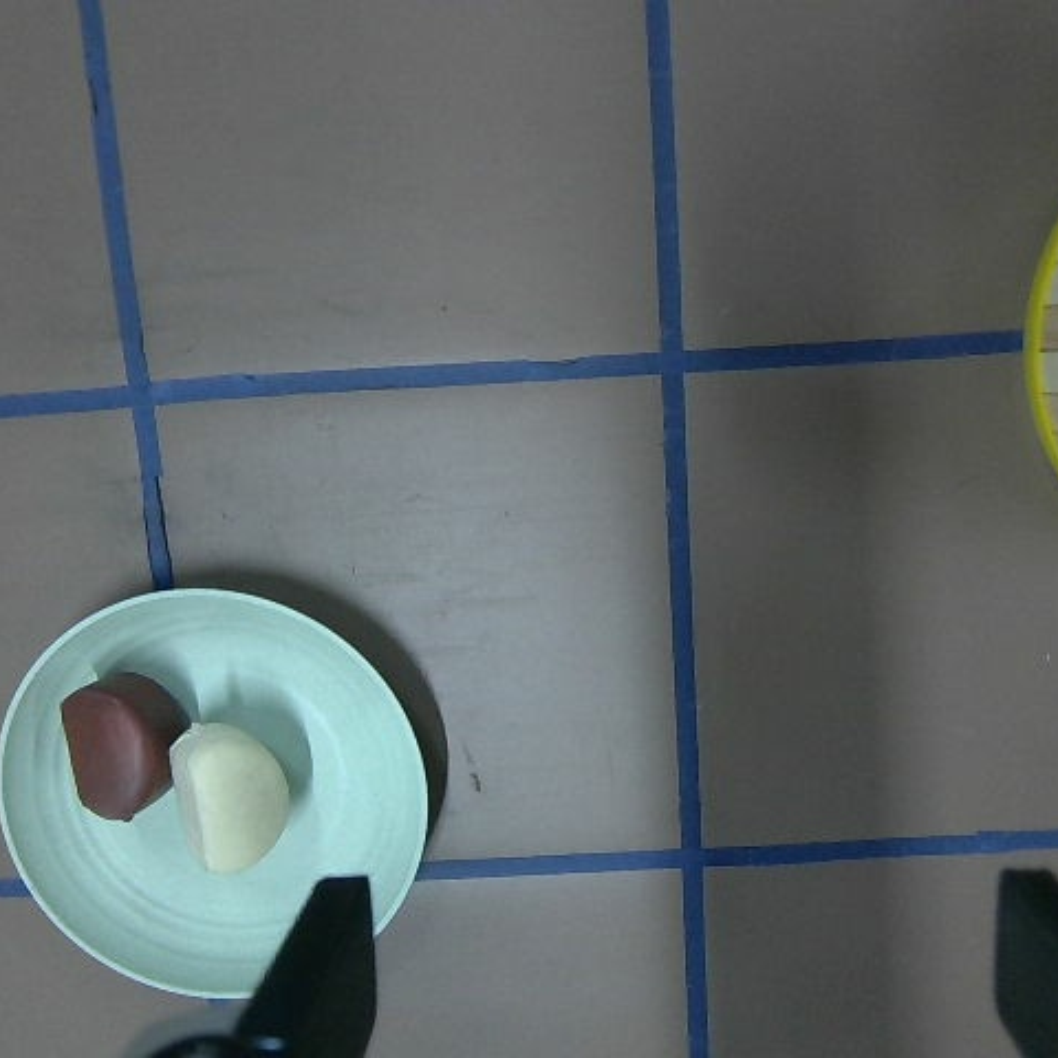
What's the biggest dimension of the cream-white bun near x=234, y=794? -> Around 6.6 centimetres long.
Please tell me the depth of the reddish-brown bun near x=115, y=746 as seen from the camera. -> Approximately 45.0 centimetres.
